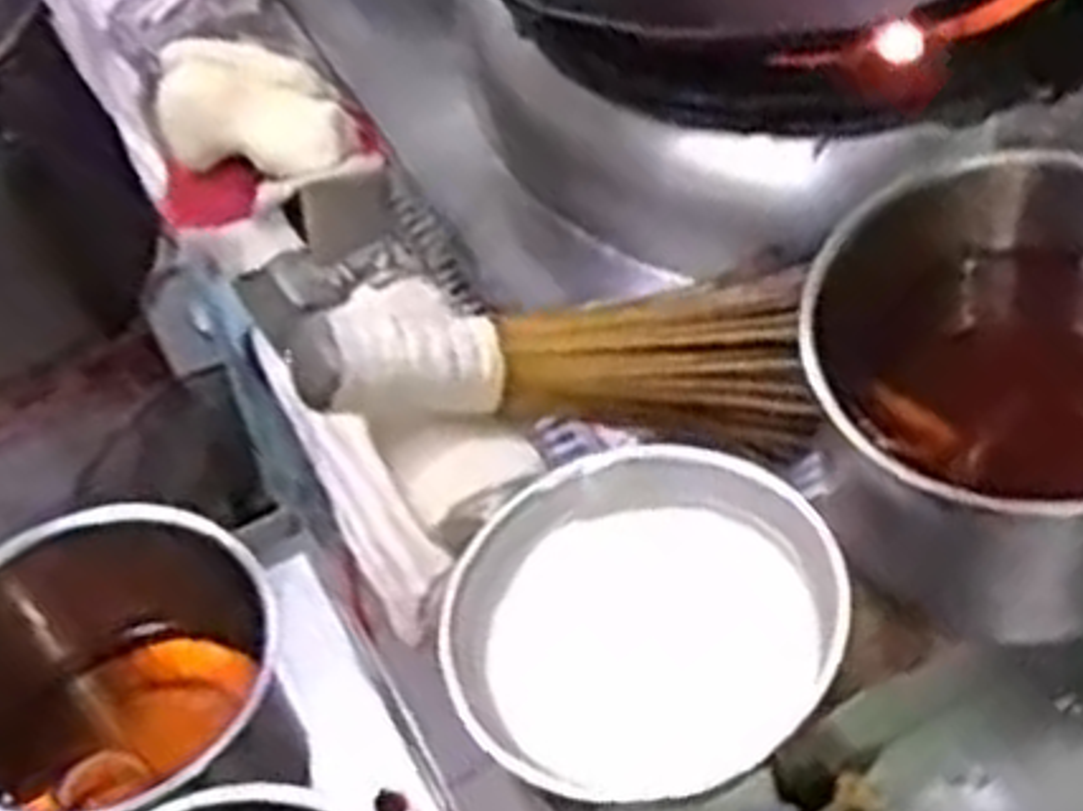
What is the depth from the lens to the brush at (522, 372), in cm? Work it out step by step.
Opposite edges: (299, 393), (800, 355)
True span parallel to the image plane ~ 25.2 cm
Span in the image = sqrt((800 - 299)**2 + (393 - 355)**2) = 502 px
Focal length ~ 1740 px
Distance from the camera = focal length * true span / span in the image = 1740 * 25.2 / 502 = 87.3 cm
